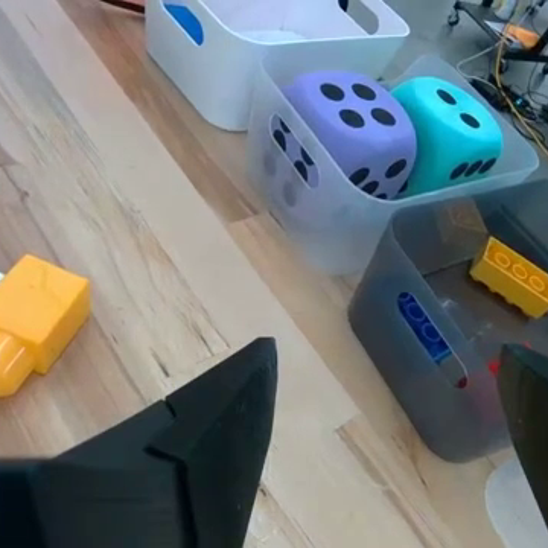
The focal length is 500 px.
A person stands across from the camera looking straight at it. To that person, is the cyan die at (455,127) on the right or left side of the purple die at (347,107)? left
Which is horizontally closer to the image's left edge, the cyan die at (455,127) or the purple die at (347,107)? the purple die
